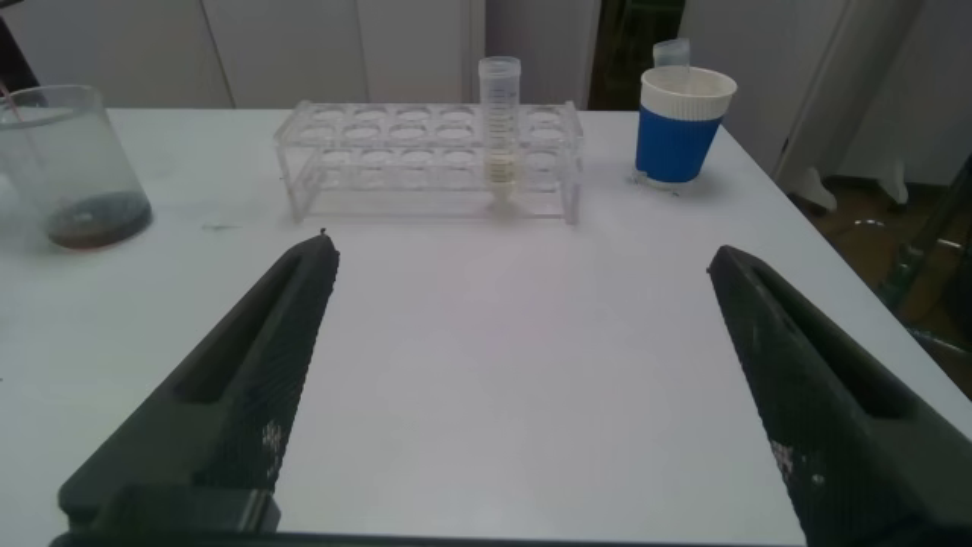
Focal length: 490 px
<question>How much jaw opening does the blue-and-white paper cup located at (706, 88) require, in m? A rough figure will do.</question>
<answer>0.06 meters</answer>
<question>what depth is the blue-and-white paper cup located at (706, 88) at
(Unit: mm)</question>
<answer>432 millimeters</answer>
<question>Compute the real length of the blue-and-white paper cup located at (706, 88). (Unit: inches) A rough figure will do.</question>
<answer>4 inches</answer>
